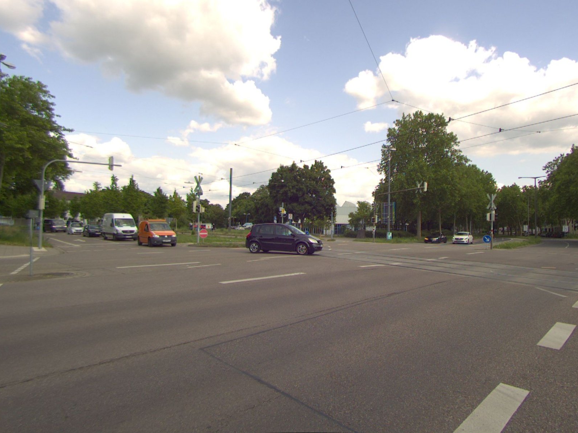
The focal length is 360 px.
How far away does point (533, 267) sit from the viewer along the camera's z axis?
507 inches

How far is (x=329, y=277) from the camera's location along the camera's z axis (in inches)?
370

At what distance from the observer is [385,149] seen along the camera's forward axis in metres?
52.6

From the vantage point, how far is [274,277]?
9514 mm

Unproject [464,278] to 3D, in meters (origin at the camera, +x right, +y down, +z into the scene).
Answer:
(4.90, 1.67, 9.60)

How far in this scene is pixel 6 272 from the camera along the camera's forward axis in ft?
32.3

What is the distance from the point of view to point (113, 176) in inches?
1908

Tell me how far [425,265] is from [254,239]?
9.49 m

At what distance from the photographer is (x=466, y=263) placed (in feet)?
45.5

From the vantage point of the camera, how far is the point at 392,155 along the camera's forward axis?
50514 mm

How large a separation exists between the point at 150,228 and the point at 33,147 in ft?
48.6

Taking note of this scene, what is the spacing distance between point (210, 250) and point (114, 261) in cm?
622

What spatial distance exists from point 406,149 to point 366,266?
139ft

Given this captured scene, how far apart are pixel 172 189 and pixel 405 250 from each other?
143 ft

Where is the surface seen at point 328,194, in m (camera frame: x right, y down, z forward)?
(6.73, -3.51, 59.28)

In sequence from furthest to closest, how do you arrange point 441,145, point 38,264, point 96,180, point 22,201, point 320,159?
point 22,201, point 320,159, point 96,180, point 441,145, point 38,264

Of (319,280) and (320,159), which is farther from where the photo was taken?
(320,159)

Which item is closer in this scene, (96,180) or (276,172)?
(96,180)

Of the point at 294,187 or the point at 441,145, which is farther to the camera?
the point at 294,187

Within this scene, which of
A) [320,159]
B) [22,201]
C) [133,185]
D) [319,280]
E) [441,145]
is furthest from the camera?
[22,201]

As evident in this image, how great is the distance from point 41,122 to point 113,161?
37.4 feet

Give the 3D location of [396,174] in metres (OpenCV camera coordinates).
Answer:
(14.13, -5.37, 46.01)

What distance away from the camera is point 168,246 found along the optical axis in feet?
73.3
